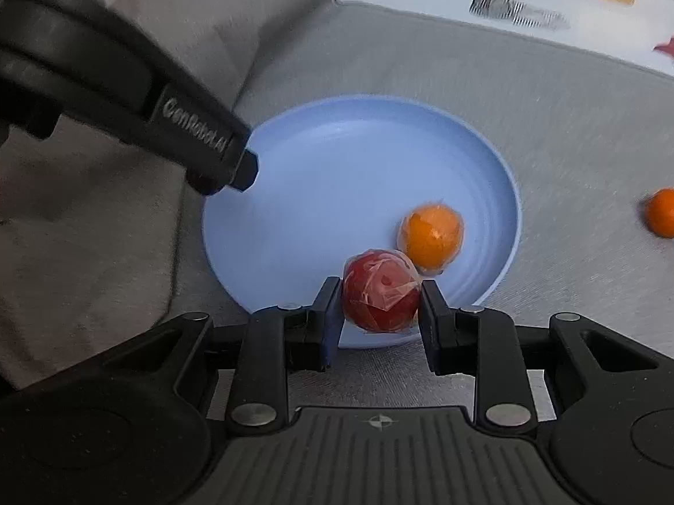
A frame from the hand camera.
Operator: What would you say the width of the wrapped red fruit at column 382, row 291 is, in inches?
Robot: 1 in.
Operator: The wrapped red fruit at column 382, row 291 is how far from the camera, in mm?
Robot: 127 mm.
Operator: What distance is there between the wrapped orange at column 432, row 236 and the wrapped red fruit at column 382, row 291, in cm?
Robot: 11 cm.
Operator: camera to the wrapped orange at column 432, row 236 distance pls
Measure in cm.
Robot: 23 cm.
